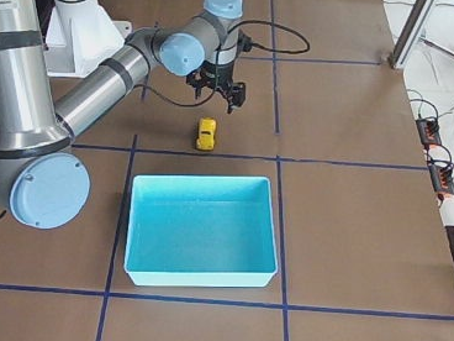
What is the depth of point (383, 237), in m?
1.10
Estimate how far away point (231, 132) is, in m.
1.29
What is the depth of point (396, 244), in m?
1.09
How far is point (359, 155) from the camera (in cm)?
125.0
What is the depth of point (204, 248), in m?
1.08
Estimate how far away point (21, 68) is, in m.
0.62
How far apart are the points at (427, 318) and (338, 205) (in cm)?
31.6
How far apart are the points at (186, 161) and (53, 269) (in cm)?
43.5
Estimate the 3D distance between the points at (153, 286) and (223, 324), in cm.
17.7
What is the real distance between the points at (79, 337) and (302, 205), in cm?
61.3
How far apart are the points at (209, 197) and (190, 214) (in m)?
0.07
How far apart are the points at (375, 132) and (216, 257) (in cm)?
60.2
